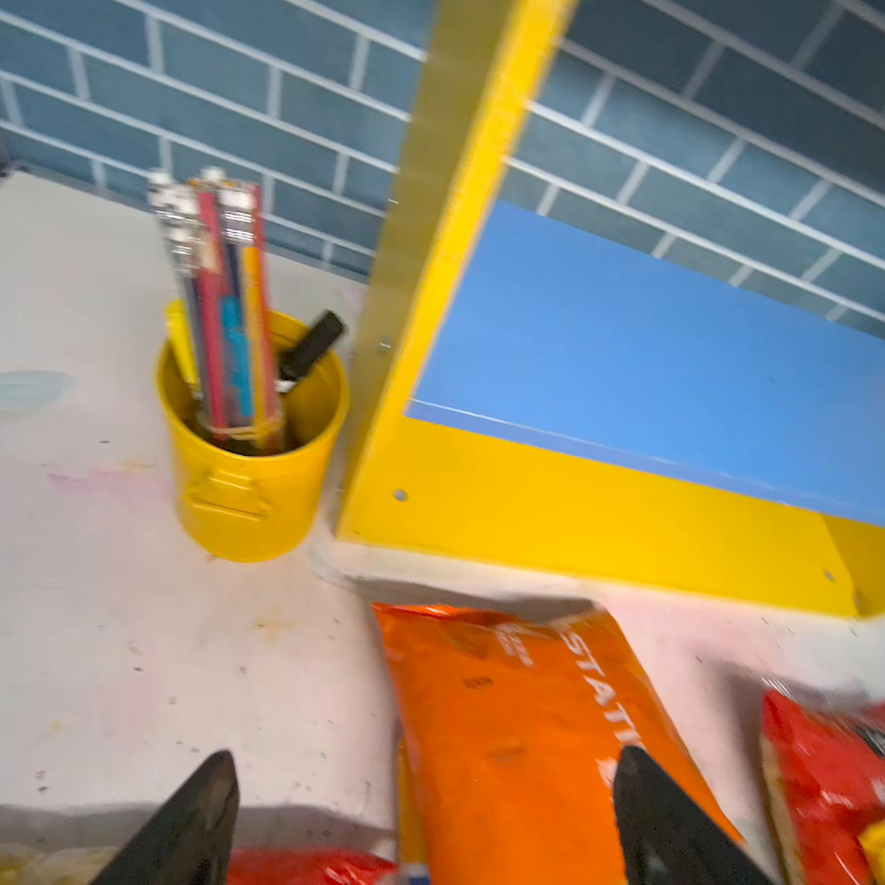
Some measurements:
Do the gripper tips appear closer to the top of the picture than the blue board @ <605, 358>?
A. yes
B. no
B. no
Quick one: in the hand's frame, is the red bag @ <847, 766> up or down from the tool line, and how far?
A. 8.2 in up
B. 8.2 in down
B. 8.2 in down
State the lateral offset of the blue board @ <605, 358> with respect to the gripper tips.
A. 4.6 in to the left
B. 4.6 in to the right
B. 4.6 in to the right
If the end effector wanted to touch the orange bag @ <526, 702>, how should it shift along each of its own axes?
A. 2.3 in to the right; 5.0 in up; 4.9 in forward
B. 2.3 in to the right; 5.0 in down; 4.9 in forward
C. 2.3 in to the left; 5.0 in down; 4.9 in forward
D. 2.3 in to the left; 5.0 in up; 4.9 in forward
B. 2.3 in to the right; 5.0 in down; 4.9 in forward
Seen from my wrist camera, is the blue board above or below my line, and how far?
0.6 in up
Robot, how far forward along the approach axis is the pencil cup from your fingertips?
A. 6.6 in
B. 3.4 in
A. 6.6 in
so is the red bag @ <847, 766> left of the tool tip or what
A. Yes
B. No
B. No
